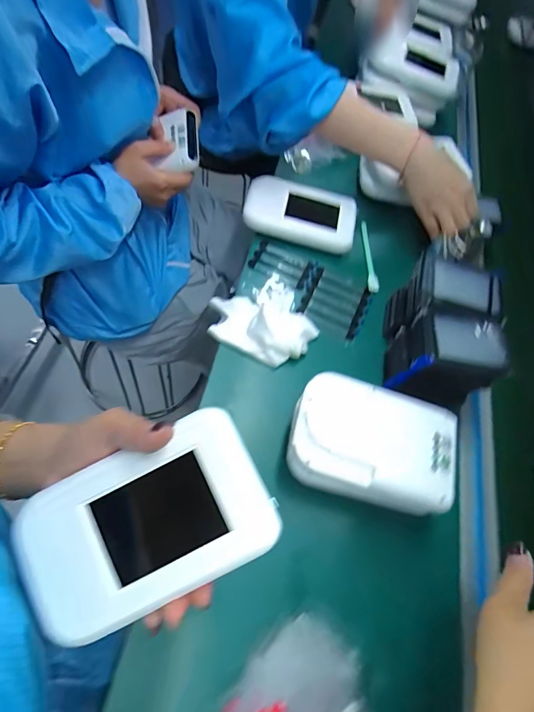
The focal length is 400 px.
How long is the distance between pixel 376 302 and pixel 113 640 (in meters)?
0.50

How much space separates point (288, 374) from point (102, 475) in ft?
0.87

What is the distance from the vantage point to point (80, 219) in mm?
507

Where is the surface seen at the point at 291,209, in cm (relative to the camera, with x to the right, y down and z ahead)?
(3.4, -20.0, 54.8)

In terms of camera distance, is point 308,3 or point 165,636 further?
point 308,3

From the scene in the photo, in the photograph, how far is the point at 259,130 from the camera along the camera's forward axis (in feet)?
1.71

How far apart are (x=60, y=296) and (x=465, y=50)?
0.83 metres

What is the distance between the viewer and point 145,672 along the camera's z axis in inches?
16.45

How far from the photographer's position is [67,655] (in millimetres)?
373

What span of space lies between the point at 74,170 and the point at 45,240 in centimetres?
10.5

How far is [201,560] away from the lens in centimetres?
23.7

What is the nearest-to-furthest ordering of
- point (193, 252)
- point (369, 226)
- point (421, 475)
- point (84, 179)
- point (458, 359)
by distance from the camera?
point (421, 475)
point (458, 359)
point (84, 179)
point (369, 226)
point (193, 252)

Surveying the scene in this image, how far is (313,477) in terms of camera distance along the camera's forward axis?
0.38 metres

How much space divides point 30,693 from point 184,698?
0.797ft

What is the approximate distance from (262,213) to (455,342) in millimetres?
300

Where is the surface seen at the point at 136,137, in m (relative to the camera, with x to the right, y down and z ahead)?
(-0.174, -0.292, 0.535)

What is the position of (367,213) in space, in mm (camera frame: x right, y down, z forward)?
(160, -225, 636)

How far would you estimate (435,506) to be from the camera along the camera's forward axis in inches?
14.01

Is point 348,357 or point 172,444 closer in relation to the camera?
point 172,444

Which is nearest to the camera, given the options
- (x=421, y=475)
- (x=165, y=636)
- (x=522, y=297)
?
(x=421, y=475)

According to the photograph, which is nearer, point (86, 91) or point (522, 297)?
point (86, 91)

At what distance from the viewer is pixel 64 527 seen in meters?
0.24

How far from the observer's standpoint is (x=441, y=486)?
0.36 m
